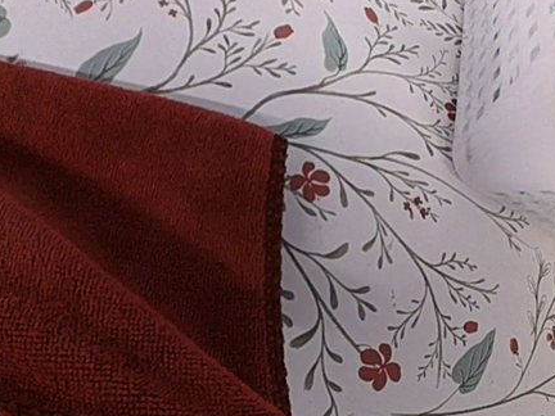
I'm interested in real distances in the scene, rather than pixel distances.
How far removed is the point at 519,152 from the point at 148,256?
0.13m

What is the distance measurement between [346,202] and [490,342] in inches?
3.65

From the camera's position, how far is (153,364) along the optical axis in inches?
3.89

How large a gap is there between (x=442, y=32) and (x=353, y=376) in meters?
0.18

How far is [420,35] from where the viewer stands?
20.5cm

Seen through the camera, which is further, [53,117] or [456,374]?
[456,374]

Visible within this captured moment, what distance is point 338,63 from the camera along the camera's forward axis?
0.602ft

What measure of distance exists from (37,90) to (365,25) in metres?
0.15

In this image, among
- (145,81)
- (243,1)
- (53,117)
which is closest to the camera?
(53,117)

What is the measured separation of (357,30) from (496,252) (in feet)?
0.40

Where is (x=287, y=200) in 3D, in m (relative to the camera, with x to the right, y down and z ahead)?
(0.004, -0.003, 0.160)

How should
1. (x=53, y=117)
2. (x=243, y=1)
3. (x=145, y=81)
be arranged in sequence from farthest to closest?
1. (x=243, y=1)
2. (x=145, y=81)
3. (x=53, y=117)

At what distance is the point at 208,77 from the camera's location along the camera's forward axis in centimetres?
16.3

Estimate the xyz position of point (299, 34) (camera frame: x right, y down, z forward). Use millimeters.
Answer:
(9, -76, 181)

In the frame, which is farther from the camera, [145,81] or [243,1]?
[243,1]

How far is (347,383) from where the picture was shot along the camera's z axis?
0.493 ft

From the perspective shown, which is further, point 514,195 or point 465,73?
point 465,73

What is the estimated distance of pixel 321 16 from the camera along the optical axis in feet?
0.61

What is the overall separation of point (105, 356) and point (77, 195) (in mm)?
56

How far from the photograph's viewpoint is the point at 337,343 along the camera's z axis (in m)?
0.15

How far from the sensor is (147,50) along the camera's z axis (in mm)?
158

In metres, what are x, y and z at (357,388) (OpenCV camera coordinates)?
(0.029, 0.067, 0.151)

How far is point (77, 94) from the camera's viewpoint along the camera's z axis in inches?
5.47
